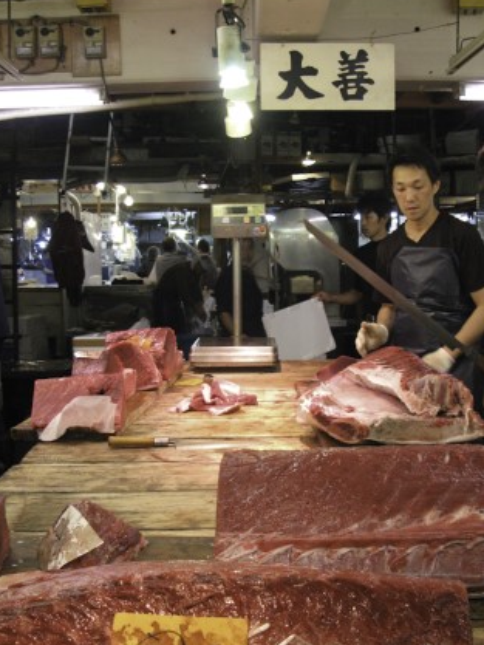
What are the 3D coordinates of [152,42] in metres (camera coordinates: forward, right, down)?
(8.48, -0.95, -2.98)

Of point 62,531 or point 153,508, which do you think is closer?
point 62,531

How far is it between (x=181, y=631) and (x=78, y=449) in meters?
2.27

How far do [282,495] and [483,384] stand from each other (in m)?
5.30

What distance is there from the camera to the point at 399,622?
1.52 metres

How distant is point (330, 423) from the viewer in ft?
11.4

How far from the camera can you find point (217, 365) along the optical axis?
614 centimetres

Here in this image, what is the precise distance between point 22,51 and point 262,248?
13.5 ft

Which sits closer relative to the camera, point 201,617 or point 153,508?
point 201,617

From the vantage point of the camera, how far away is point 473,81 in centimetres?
799

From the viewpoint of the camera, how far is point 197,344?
263 inches

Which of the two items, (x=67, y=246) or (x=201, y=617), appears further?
(x=67, y=246)

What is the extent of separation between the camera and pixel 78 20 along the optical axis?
8413mm

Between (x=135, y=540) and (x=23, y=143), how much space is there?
1182 centimetres

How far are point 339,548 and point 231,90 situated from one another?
485 centimetres

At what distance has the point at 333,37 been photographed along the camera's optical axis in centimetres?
838

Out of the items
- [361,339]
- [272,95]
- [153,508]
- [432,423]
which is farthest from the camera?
[272,95]

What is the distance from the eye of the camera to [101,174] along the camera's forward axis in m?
13.8

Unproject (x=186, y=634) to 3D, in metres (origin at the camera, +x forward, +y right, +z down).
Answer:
(1.47, -0.11, 0.60)

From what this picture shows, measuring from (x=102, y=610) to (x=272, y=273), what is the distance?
10.6m

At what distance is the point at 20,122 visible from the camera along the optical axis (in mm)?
12948

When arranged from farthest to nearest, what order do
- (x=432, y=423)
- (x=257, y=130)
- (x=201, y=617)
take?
(x=257, y=130)
(x=432, y=423)
(x=201, y=617)

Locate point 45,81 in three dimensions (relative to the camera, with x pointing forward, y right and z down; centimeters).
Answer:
(843, -208, -255)
